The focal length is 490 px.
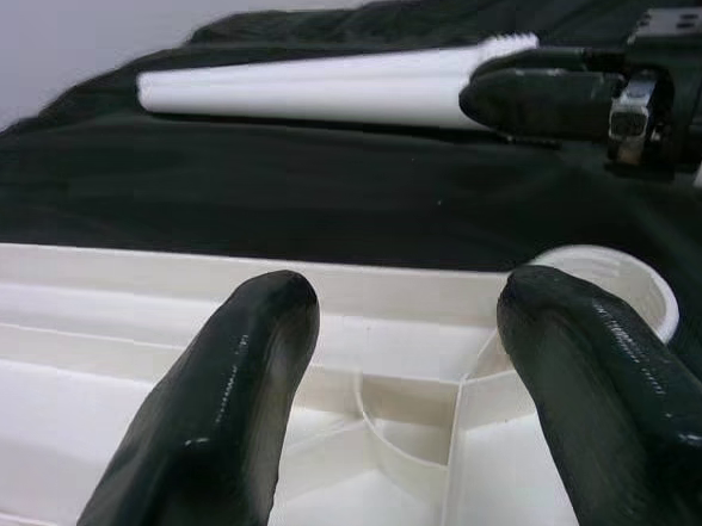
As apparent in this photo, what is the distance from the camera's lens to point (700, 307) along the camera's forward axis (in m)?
0.183

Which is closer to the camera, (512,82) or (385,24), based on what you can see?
(512,82)

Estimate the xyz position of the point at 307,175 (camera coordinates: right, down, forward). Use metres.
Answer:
(-0.026, -0.053, 0.299)

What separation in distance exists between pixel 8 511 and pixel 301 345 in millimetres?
150

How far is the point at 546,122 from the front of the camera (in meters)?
0.191

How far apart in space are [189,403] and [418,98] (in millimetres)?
283

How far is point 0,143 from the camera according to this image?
0.407m

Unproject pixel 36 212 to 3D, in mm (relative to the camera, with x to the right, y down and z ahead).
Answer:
(-197, -32, 314)

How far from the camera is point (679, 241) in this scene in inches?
8.06

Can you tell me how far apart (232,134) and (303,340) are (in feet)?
0.977

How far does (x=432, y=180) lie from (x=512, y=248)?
2.85 inches

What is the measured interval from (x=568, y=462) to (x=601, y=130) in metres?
0.145

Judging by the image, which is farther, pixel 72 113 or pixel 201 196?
pixel 72 113

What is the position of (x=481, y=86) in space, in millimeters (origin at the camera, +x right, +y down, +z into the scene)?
(56, -76, 207)

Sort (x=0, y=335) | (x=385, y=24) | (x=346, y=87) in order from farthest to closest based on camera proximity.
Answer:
(x=385, y=24) > (x=346, y=87) > (x=0, y=335)

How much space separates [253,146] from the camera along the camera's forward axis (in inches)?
13.30

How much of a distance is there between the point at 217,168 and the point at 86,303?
4.63 inches

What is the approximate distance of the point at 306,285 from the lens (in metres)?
0.097

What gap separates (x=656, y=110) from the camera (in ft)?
0.548

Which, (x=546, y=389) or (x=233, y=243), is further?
(x=233, y=243)

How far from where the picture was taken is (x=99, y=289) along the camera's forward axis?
25.9 cm

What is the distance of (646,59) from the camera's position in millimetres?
164

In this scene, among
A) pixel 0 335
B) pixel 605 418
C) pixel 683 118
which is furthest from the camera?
pixel 0 335
